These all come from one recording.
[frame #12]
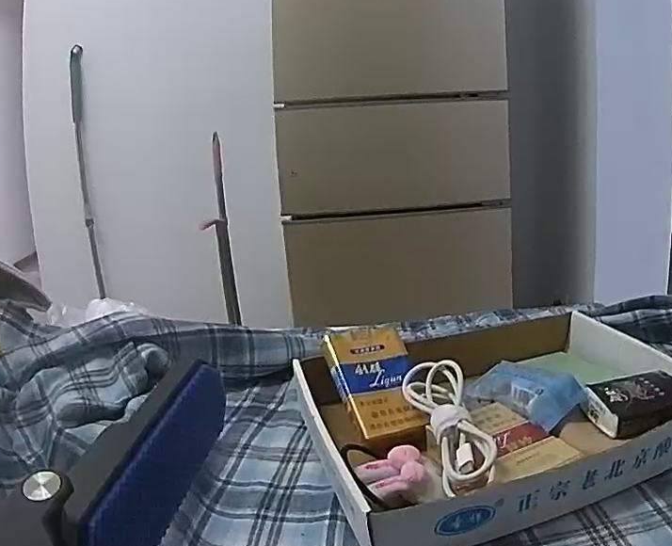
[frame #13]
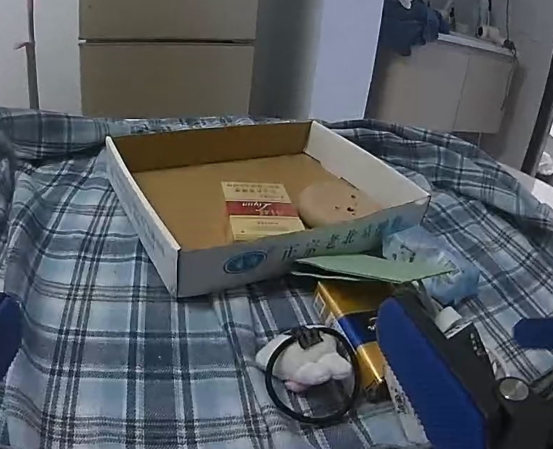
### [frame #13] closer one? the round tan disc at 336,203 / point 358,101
Between point 358,101 and the round tan disc at 336,203, the nearer to the camera turns out to be the round tan disc at 336,203.

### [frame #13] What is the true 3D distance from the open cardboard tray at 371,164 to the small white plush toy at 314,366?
The real-world distance between the open cardboard tray at 371,164 and the small white plush toy at 314,366 is approximately 0.9 ft.

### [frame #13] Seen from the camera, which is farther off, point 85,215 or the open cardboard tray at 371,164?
Seen from the camera, of point 85,215 and the open cardboard tray at 371,164 the further one is the open cardboard tray at 371,164.

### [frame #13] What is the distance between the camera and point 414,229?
The estimated depth of point 414,229 from the camera is 1.2 ft.

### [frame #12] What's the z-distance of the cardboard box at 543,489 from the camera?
The z-distance from the camera to the cardboard box at 543,489 is 0.9 ft.

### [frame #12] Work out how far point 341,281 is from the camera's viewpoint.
In camera coordinates, point 341,281 has a depth of 4.3 ft.

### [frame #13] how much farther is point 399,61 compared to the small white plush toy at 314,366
With the small white plush toy at 314,366 set to zero depth, point 399,61 sits at 4.3 ft.

